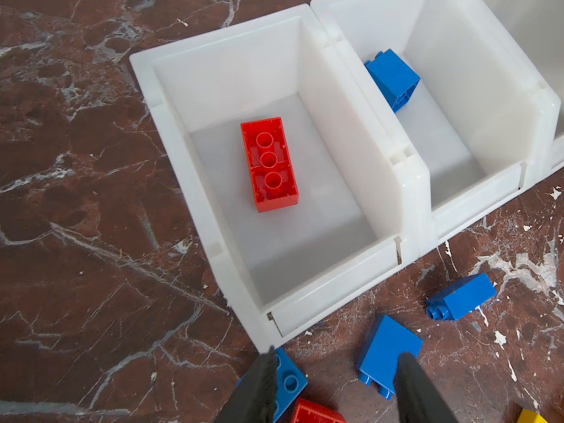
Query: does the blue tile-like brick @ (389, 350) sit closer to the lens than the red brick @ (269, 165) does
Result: yep
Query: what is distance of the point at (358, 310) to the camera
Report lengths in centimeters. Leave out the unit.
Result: 22.9
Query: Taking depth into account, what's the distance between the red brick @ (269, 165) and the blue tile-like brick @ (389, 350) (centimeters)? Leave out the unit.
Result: 15.3
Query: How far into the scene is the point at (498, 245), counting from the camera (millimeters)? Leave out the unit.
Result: 239
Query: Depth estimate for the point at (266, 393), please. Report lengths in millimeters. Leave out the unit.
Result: 88
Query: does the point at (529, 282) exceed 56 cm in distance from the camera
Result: nope
